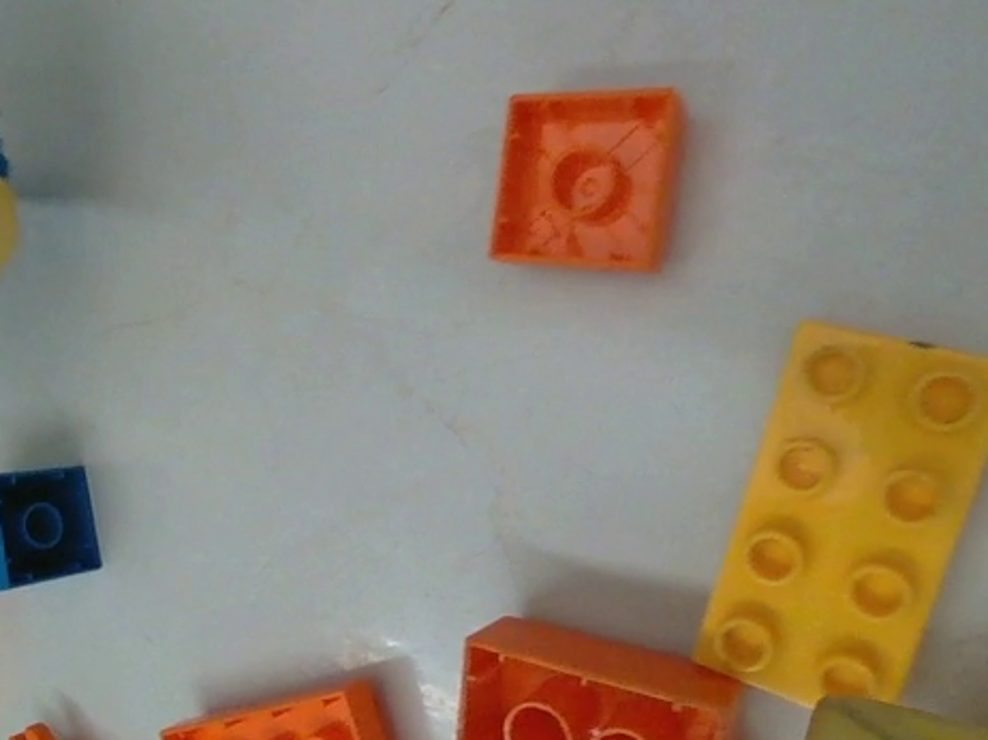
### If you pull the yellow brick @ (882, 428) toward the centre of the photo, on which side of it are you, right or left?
left

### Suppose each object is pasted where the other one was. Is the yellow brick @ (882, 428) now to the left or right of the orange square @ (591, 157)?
left

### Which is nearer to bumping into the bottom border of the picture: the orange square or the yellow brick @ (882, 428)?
the yellow brick

